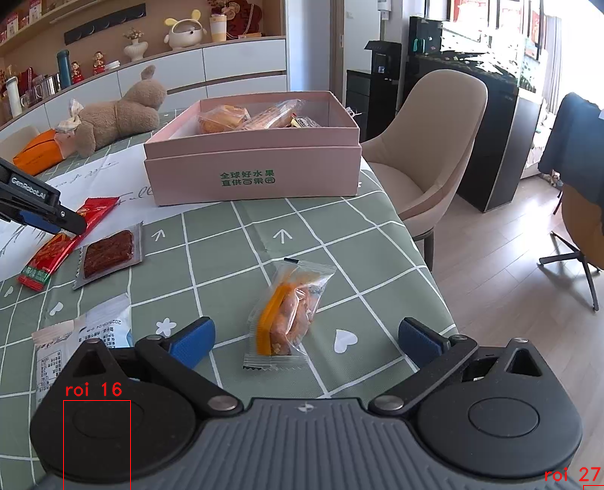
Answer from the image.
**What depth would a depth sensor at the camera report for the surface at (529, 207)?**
1.710 meters

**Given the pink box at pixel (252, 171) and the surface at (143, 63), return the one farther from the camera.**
the surface at (143, 63)

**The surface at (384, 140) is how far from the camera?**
1.029 meters

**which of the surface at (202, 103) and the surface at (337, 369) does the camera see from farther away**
the surface at (202, 103)

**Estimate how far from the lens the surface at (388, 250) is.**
0.202 meters

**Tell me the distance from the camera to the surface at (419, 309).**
0.163 meters

